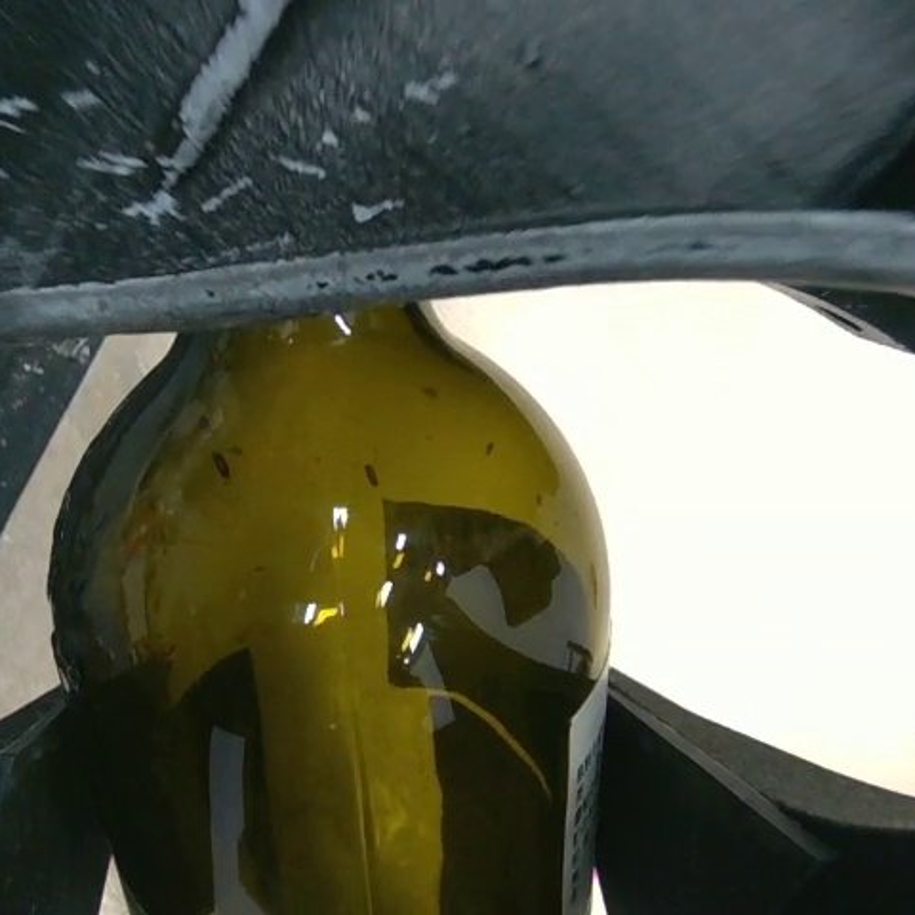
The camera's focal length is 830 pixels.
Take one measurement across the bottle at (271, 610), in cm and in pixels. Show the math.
Actual size ≈ 6.4 cm
Edges: (54, 610), (605, 610)
Size in the image = 605 - 54 = 551 px
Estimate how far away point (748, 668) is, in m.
0.268
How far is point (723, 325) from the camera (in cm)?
28.2
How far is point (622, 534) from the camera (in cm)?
26.2
